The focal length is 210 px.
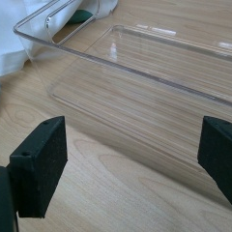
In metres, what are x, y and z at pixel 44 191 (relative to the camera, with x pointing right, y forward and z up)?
(-0.025, 0.073, -0.027)

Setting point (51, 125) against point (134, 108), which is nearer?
point (51, 125)

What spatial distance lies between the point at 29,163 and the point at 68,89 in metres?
0.176

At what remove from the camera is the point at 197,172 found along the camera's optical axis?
164 millimetres

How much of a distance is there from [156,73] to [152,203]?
140 mm

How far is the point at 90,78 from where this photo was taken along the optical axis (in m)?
0.242

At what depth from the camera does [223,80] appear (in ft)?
0.724

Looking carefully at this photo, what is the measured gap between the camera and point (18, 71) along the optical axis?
0.262 metres

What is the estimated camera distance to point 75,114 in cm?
21.1

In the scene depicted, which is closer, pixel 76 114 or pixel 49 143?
pixel 49 143

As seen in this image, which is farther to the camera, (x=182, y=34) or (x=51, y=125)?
(x=182, y=34)

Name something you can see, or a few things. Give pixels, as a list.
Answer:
- clear plastic tray [181, 91]

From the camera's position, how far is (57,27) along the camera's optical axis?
262mm

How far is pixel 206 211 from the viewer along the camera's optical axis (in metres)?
0.147

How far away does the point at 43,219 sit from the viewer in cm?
15.3

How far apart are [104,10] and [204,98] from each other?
0.274m

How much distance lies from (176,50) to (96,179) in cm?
18.3

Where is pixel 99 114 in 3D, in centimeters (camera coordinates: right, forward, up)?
(-1.7, 20.8, 0.1)
